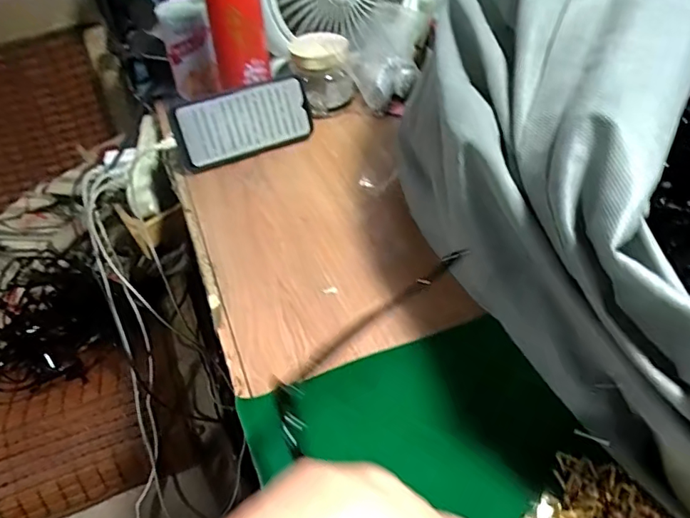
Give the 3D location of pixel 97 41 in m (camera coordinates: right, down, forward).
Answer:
(-0.501, -0.439, 1.092)

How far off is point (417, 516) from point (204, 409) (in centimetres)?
70.8

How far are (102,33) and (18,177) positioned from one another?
33.0 cm

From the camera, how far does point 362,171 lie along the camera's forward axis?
671 millimetres

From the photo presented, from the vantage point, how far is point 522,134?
0.355 m

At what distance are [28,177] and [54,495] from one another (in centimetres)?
60.7

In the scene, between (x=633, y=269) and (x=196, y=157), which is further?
(x=196, y=157)

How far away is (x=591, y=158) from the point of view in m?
0.298

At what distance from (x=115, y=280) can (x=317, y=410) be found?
55.7cm

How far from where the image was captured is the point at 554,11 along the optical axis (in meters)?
0.386

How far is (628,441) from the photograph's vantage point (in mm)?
324

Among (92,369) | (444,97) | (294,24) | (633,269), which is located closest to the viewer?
(633,269)

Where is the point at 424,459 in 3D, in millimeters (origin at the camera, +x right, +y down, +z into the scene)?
(61, 154, 415)

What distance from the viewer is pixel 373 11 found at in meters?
0.724

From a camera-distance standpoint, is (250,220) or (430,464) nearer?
(430,464)

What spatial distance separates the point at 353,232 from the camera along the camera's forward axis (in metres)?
0.565

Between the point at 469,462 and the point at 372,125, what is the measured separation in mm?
449

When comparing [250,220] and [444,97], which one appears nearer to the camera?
[444,97]

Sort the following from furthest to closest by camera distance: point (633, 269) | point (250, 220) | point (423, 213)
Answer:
point (250, 220) → point (423, 213) → point (633, 269)

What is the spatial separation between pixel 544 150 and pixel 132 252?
2.846 feet

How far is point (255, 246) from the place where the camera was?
543mm

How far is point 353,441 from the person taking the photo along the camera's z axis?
0.400 m

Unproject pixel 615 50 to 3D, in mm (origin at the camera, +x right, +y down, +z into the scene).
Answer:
(164, -126, 326)
